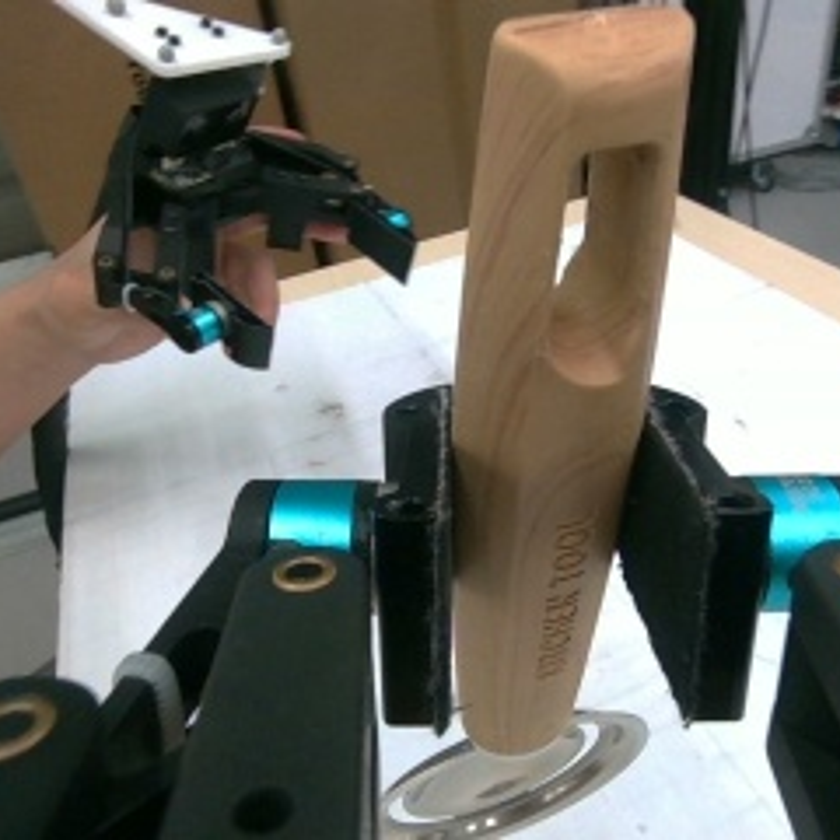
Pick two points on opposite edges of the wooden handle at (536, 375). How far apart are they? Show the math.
Physical size ≈ 2.1 cm
Opposite edges: (455, 367), (646, 387)
Apparent size = √((646 − 455)² + (387 − 367)²) = 192 px
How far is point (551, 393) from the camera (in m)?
0.081
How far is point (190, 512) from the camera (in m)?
0.430
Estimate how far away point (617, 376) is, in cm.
8.1
